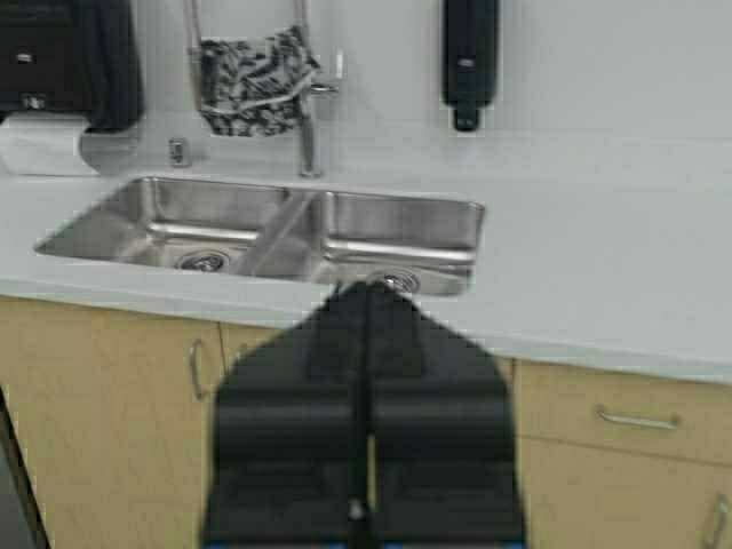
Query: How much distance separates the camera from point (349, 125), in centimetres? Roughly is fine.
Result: 143 centimetres.
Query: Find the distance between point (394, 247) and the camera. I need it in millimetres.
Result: 1396 millimetres.
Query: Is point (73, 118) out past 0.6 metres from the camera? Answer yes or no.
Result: Yes.
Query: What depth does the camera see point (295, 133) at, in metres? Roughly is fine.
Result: 1.46 metres.
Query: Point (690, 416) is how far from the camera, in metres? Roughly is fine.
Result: 0.95 metres.
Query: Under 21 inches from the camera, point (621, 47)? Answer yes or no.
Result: No.
